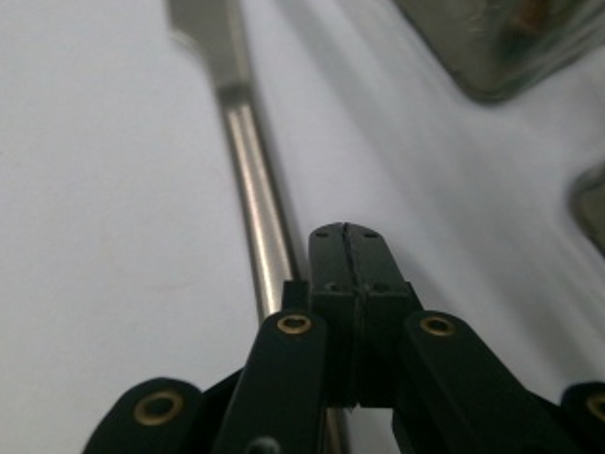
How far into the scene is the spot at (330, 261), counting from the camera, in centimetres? 8.1 centimetres
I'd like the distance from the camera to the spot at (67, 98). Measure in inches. 5.1 inches
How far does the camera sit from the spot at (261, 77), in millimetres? 125 millimetres
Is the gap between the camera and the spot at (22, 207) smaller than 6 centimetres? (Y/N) N
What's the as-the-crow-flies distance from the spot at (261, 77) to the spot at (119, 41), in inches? 1.9 inches
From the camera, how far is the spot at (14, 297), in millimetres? 115 millimetres
